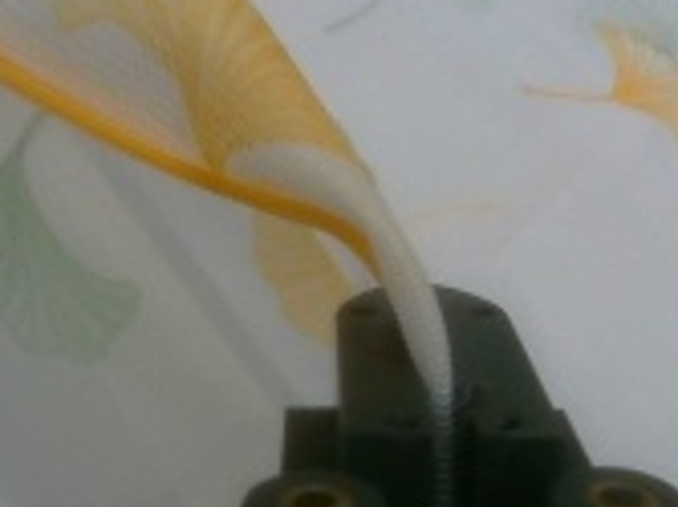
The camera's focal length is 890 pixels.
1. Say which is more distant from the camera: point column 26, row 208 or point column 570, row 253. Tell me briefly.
Point column 570, row 253 sits farther back.
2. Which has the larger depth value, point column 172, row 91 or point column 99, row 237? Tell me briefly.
That's point column 99, row 237.
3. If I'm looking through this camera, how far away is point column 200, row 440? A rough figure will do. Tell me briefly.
Estimated at 16 cm.
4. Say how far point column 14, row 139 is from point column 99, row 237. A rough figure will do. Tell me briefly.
It comes to 3 cm.
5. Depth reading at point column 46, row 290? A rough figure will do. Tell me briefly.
It's about 17 cm away.
